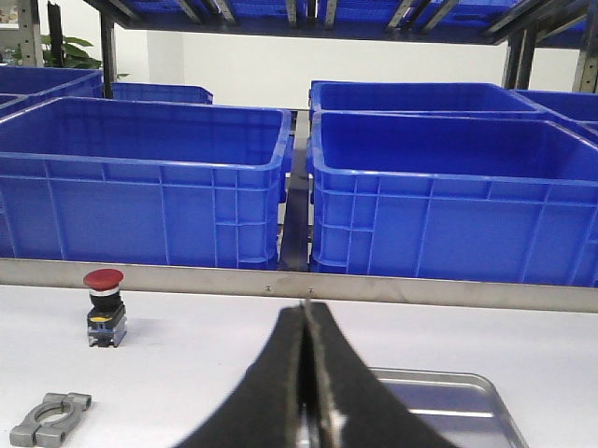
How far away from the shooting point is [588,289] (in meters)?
0.592

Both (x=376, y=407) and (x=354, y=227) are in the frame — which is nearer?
(x=376, y=407)

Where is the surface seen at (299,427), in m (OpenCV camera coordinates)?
(0.001, 0.032, 0.070)

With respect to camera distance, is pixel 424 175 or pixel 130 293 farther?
pixel 130 293

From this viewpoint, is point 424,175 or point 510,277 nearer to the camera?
point 424,175

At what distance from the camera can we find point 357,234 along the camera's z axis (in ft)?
1.909

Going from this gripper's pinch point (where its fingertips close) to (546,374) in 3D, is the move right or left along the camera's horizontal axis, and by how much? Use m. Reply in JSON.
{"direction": "right", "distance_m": 0.252}

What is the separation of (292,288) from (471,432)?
0.909ft

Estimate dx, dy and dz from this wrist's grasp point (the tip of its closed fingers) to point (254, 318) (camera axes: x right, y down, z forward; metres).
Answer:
(-0.053, 0.094, 0.436)

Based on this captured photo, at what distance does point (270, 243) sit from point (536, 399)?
1.113 feet

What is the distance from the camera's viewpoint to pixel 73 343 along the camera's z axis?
49.0 centimetres

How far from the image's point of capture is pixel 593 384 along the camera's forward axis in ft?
1.517

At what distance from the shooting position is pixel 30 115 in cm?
73.9

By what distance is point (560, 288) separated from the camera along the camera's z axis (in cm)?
59.2

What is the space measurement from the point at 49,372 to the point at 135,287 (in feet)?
0.587

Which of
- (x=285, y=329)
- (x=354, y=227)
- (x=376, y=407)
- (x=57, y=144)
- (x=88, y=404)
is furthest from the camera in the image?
(x=57, y=144)

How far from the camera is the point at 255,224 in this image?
1.901ft

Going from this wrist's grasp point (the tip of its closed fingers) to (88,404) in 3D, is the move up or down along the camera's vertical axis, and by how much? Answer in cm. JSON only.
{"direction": "down", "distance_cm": 13.2}

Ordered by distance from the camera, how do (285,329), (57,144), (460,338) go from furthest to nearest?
(57,144) → (460,338) → (285,329)

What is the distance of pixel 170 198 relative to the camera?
0.568 metres

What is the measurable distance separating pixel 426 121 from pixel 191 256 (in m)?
0.478

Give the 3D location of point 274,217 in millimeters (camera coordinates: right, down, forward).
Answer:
(-29, 6, 602)

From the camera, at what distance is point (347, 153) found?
2.774ft

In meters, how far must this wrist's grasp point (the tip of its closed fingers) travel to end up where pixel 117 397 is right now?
0.365

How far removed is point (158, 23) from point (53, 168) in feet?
6.392

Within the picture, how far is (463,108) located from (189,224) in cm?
77.9

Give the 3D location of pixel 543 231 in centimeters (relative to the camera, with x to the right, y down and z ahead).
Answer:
(30.4, 2.3, 57.1)
